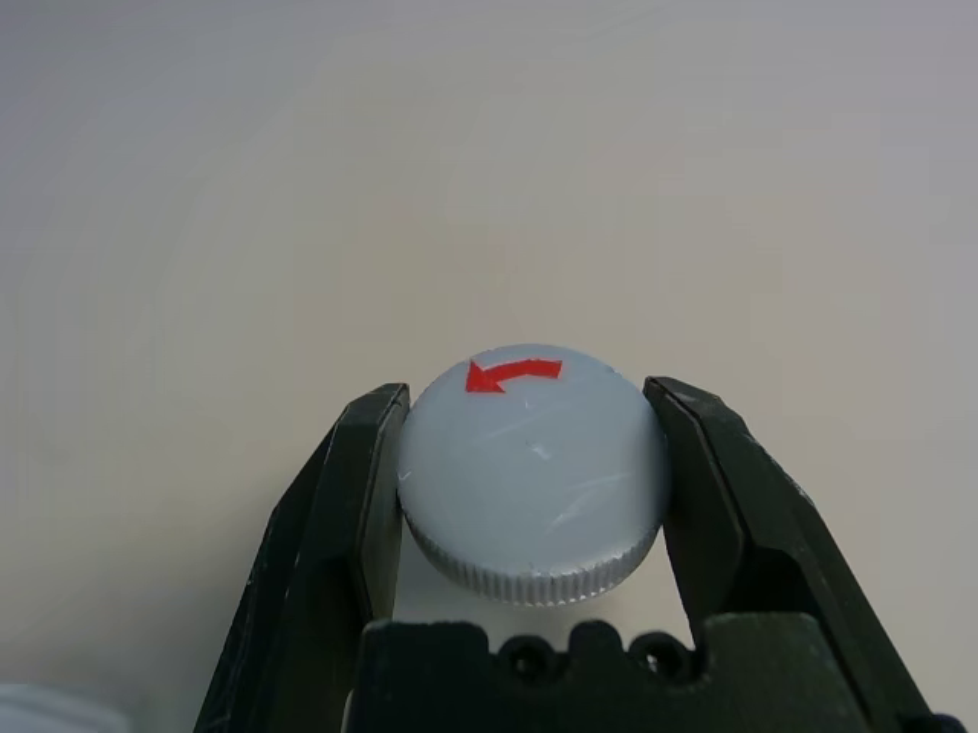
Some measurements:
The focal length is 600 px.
Judging by the image, how wide do you think the round grey cap at (535,481) is?
A: 46 millimetres
B: 12 millimetres
C: 24 millimetres
=> A
From this vantage point, how far off is the round grey cap at (535,481)?
A: 100 millimetres
B: 192 millimetres
C: 703 millimetres
D: 367 millimetres
=> A
